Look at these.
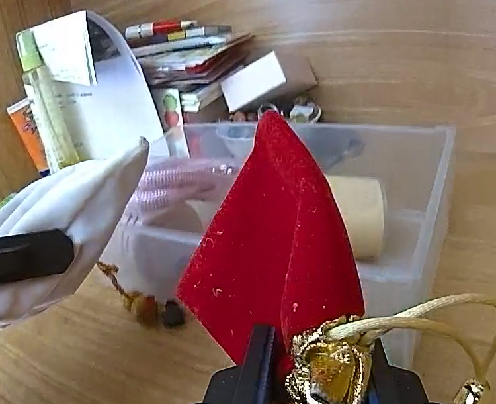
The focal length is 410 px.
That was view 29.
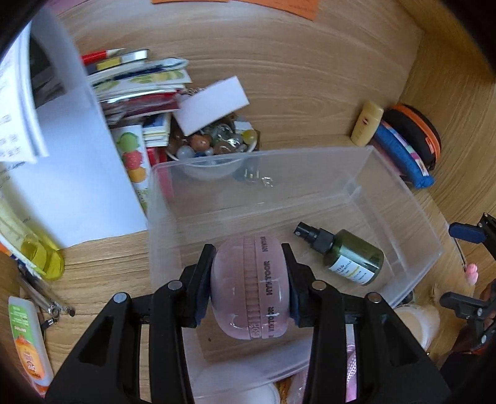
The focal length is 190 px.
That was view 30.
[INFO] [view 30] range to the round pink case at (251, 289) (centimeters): 8
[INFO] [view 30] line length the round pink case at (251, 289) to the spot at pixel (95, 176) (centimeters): 14
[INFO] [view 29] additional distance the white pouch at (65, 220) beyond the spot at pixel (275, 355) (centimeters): 7
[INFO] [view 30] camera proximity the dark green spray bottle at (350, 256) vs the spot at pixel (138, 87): spot at pixel (138, 87)
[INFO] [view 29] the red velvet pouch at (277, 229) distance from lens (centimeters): 12
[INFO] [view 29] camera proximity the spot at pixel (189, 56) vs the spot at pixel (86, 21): spot at pixel (86, 21)
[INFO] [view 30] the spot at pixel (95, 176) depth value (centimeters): 11
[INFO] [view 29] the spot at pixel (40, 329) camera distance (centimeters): 30
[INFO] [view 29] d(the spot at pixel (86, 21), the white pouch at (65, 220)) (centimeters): 24
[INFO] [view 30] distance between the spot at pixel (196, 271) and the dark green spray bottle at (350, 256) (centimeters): 13
